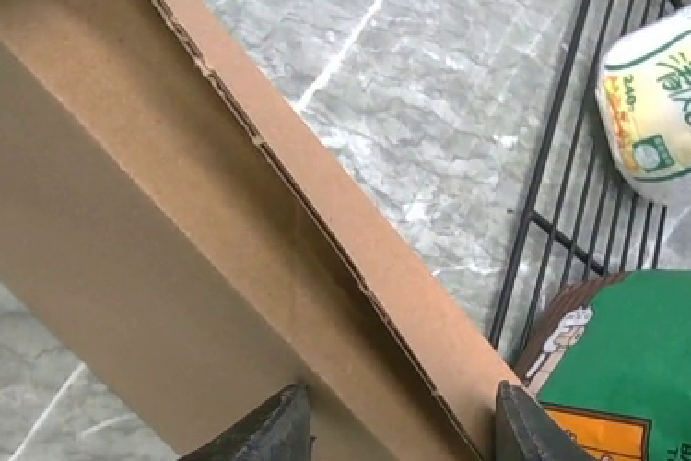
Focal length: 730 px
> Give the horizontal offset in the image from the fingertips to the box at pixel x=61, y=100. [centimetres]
About 6 centimetres left, I think.
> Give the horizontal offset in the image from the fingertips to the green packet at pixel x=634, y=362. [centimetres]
About 8 centimetres right, I think.
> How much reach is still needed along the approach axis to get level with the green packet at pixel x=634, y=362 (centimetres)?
8 centimetres in the pointing direction.
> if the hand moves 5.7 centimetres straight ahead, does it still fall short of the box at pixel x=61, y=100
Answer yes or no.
No.
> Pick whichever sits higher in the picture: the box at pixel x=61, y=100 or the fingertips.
In the picture, the box at pixel x=61, y=100 appears higher than the fingertips.
